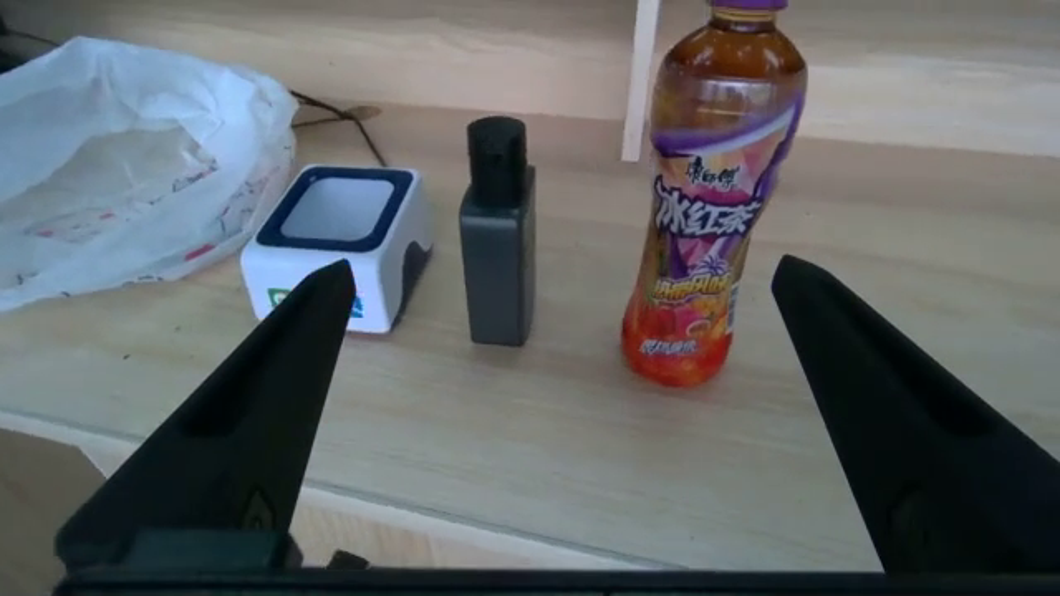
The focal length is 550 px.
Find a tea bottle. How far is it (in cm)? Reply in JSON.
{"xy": [713, 196], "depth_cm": 23.9}
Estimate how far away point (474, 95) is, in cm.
65.5
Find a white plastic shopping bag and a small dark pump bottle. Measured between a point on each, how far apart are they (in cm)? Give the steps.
White plastic shopping bag: pixel (123, 158), depth ≈ 56.5 cm
Small dark pump bottle: pixel (496, 232), depth ≈ 29.0 cm
Gap in the image plane ≈ 42.0 cm
Depth gap = 56.5 - 29.0 = 27.5 cm
Distance = √(gap in the image plane² + depth gap²) = √(42.0² + 27.5²) = 50.2 cm
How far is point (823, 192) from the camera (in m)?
0.494
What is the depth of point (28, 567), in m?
1.052
